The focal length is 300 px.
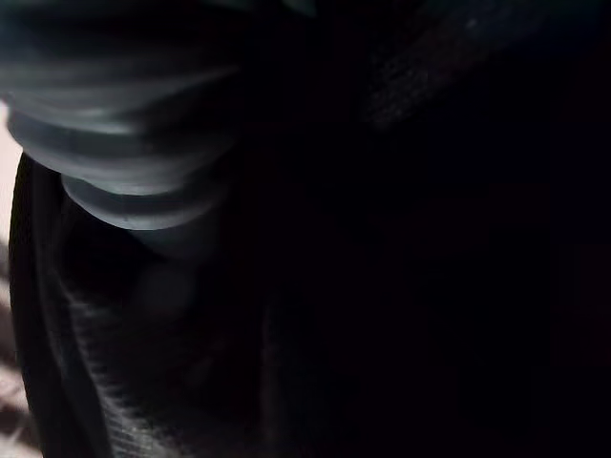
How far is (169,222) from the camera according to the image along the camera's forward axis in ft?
0.20

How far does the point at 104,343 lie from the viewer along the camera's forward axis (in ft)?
0.21

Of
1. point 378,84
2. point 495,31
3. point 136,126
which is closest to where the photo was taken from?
point 136,126

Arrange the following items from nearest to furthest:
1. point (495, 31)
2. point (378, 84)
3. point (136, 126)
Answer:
point (136, 126), point (495, 31), point (378, 84)

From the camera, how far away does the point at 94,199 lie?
0.06 meters

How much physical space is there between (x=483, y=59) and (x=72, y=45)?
9.9 cm

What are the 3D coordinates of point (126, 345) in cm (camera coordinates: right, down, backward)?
(-3.4, 2.1, -6.1)

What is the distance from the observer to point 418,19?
0.210ft

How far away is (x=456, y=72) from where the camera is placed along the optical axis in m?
0.09

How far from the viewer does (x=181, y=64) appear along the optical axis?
0.04 m

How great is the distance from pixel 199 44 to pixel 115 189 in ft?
0.10

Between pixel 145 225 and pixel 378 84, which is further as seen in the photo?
pixel 378 84

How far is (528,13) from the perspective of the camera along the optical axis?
0.265 ft

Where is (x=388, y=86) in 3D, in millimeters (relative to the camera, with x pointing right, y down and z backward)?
(33, -55, -106)

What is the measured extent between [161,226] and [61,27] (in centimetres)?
3.4

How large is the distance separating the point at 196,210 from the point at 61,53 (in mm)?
32

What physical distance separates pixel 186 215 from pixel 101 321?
28 mm

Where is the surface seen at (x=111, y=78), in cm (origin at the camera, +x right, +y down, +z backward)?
(-2.9, -2.6, -4.9)

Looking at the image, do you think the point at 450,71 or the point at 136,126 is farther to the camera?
the point at 450,71

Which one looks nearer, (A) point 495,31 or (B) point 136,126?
(B) point 136,126

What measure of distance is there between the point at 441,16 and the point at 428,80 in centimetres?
3.7

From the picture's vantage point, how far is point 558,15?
83mm

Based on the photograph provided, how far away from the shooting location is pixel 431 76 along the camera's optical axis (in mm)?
92
